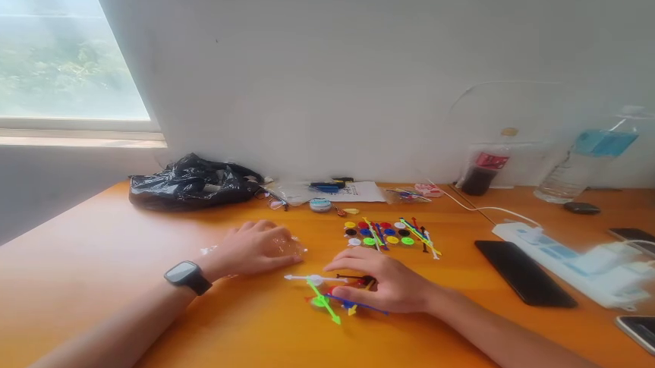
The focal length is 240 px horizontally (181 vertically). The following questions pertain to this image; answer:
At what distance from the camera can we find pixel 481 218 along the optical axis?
1.940 ft

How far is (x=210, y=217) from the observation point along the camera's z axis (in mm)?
543

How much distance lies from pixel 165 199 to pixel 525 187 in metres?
1.009

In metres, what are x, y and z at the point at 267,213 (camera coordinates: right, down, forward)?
(-0.144, 0.096, 0.568)

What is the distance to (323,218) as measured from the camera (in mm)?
556

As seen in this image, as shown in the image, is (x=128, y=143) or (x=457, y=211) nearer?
(x=457, y=211)

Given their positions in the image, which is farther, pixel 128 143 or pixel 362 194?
pixel 128 143

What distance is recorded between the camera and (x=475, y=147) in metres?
0.693

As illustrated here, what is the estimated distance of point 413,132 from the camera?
66.6 centimetres

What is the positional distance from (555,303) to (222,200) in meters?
0.649

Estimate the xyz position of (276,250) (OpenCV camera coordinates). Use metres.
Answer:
(-0.089, 0.153, 0.406)

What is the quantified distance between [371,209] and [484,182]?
349 mm

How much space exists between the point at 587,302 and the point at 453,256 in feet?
0.606

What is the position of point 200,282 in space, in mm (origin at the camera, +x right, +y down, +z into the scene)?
(-173, 179, 311)

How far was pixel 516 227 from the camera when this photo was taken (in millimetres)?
530

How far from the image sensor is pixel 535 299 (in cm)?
37.0

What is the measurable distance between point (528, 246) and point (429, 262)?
0.204 m

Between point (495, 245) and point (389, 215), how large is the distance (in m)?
0.216

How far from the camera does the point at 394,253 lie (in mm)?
459

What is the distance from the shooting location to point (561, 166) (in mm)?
686

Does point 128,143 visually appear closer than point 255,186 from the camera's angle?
No
